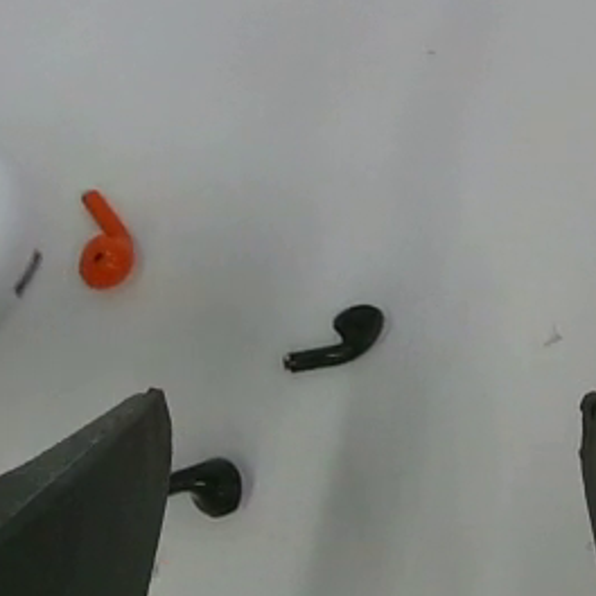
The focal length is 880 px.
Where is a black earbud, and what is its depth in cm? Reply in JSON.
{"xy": [357, 323], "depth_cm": 26.0}
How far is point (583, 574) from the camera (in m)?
0.26
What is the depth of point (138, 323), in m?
0.26
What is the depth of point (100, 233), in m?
0.27
